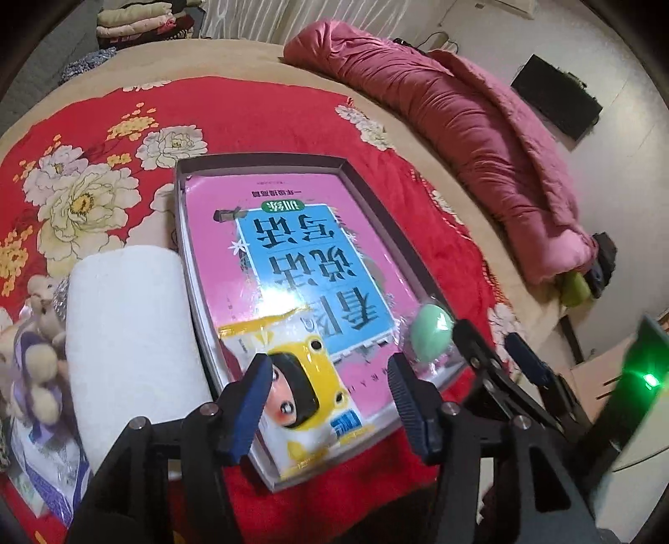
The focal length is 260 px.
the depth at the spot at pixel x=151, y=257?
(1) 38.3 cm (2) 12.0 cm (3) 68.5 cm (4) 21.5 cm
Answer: 2
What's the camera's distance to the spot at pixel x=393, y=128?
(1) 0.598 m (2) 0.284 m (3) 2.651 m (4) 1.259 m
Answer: 1
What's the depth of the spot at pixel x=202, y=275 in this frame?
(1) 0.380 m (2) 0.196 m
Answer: 2
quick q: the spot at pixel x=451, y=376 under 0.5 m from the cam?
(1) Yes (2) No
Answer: 1
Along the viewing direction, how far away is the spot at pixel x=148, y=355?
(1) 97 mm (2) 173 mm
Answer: 1
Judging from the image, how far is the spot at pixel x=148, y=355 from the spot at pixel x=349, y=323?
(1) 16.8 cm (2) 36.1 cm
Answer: 1
